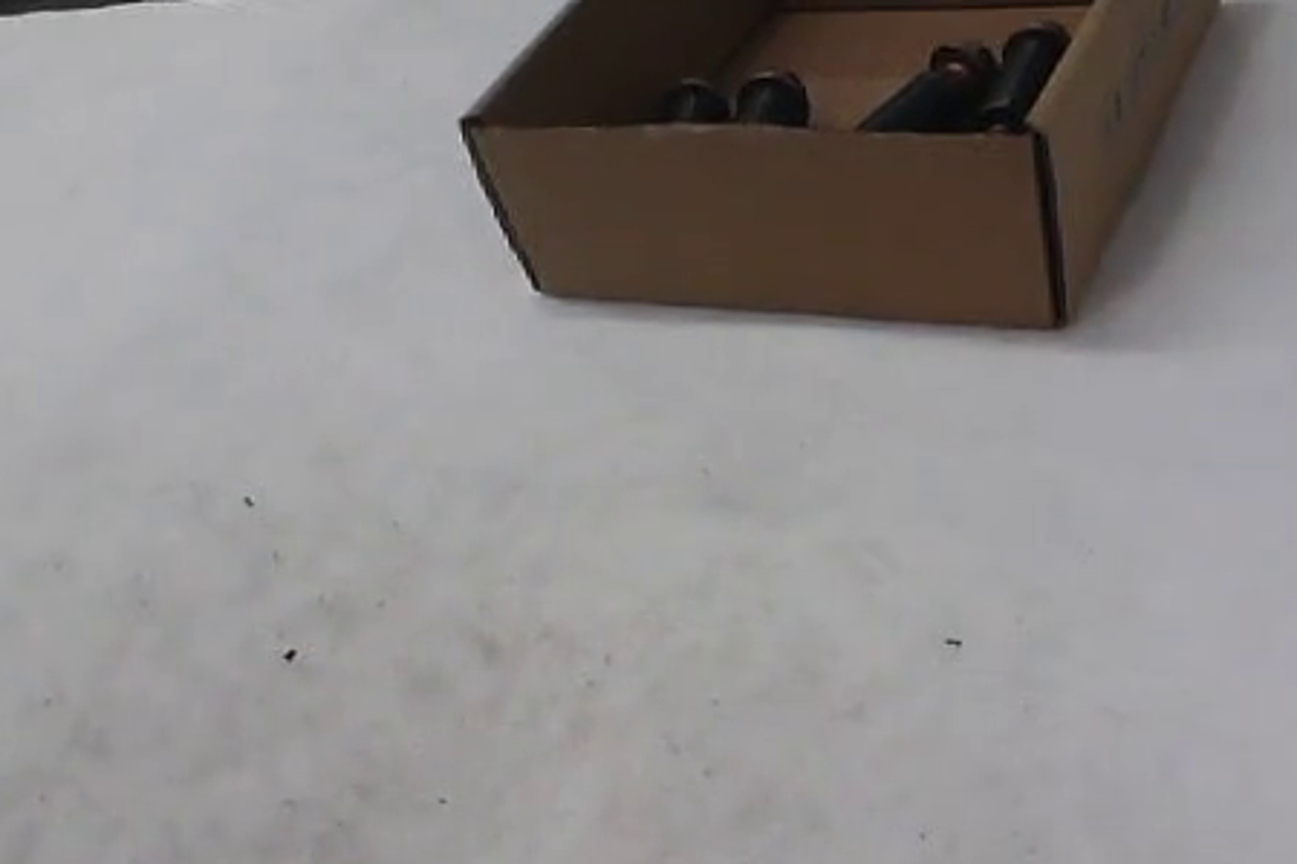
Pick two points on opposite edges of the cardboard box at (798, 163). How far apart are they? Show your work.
Physical span ≈ 16.6 cm
Edge pixels: (472, 163), (1145, 163)
Span in the image = 1145 - 472 = 673 px
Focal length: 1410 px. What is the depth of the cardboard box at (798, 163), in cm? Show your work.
Depth = focal length × physical span / span in the image = 1410 × 16.6 / 673 = 34.8 cm
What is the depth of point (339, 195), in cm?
44.9
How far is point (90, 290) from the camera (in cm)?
44.0
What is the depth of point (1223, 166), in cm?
35.9
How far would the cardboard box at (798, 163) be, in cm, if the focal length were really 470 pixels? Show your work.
Depth = focal length × physical span / span in the image = 470 × 16.6 / 673 = 11.6 cm
